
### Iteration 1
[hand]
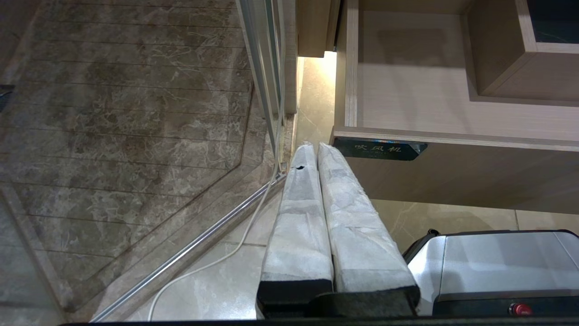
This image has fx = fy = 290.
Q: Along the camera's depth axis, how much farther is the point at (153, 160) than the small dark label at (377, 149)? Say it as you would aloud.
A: thirty-nine centimetres
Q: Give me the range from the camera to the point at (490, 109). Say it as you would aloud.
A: forty-eight centimetres
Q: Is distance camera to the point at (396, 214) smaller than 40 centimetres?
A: no
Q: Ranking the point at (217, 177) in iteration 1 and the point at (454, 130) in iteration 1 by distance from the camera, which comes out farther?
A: the point at (217, 177) in iteration 1

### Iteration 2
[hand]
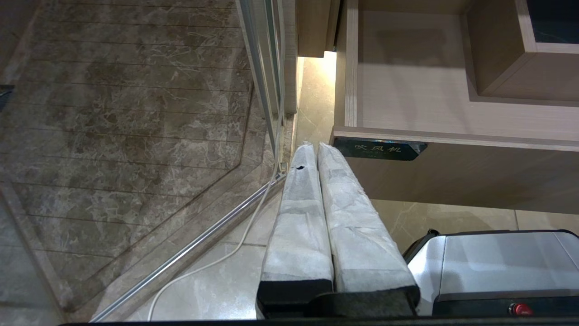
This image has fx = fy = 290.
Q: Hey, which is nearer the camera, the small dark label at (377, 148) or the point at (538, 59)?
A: the small dark label at (377, 148)

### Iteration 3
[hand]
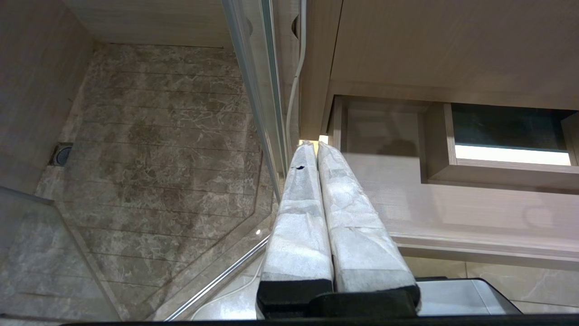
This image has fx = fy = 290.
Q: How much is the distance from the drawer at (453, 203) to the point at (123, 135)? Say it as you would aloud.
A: ninety-nine centimetres
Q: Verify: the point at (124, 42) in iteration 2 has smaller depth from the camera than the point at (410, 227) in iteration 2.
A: no
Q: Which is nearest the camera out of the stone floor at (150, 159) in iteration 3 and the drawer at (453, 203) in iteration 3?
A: the drawer
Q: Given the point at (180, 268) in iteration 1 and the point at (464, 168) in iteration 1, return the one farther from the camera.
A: the point at (180, 268) in iteration 1
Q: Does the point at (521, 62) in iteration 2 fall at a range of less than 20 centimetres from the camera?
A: no
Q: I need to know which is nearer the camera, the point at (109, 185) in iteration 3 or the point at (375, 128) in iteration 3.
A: the point at (375, 128) in iteration 3
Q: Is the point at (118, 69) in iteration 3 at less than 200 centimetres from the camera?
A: yes
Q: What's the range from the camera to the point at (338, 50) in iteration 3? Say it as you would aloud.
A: forty-seven centimetres
